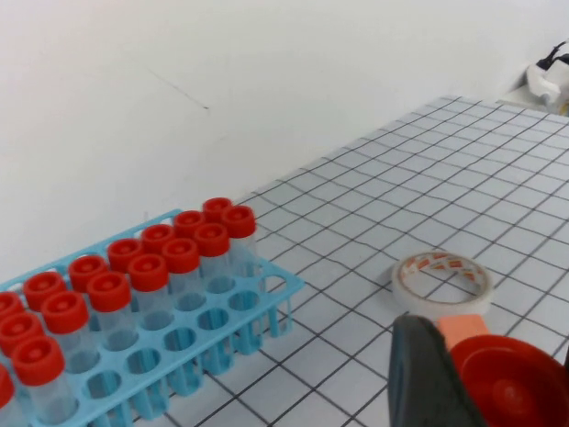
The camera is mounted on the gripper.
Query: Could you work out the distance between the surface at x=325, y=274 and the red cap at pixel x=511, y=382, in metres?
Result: The surface at x=325, y=274 and the red cap at pixel x=511, y=382 are 0.478 m apart.
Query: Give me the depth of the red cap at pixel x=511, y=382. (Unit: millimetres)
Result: In camera coordinates, the red cap at pixel x=511, y=382 has a depth of 125 mm.
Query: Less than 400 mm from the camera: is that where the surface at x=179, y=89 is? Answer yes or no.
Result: no
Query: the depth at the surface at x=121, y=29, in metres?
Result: The distance from the camera to the surface at x=121, y=29 is 0.549 m.
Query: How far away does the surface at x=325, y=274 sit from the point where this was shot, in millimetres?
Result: From the viewpoint of this photo, the surface at x=325, y=274 is 602 mm away.
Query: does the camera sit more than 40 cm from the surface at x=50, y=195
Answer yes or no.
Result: yes
